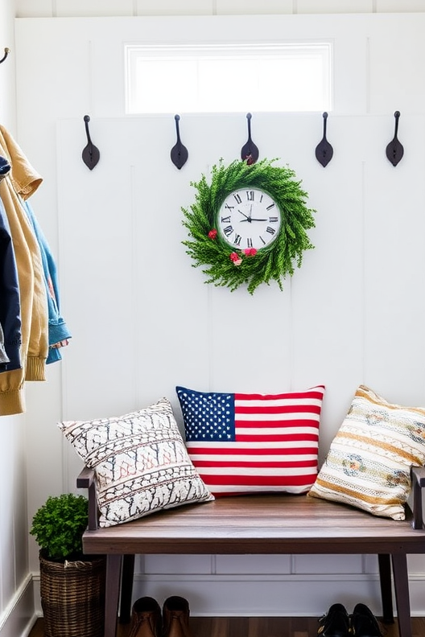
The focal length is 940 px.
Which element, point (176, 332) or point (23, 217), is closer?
point (23, 217)

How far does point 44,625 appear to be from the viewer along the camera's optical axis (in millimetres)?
3506

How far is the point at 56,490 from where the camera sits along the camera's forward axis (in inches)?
146

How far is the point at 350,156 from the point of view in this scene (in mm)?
3629

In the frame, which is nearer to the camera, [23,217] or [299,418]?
[23,217]

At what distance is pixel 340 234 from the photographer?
11.9ft

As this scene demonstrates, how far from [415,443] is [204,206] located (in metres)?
1.18

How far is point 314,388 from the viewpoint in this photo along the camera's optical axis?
11.9ft

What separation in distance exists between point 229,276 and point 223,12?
3.28 feet

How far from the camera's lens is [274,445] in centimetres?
352

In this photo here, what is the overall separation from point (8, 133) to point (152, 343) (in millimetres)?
1055

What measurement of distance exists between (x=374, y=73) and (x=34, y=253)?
156cm

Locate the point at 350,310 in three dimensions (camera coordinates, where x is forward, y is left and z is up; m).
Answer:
(3.63, -0.53, 0.03)

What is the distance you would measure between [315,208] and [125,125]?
79cm

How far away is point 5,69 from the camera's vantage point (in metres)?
3.53

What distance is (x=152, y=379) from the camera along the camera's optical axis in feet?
12.1

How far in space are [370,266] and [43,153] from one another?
1329 millimetres

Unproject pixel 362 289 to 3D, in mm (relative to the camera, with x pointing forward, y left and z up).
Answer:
(3630, -578, 108)

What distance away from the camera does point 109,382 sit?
145 inches

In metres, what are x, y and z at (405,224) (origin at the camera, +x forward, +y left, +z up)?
(3.63, -0.74, 0.36)

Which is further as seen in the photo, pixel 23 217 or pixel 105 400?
pixel 105 400
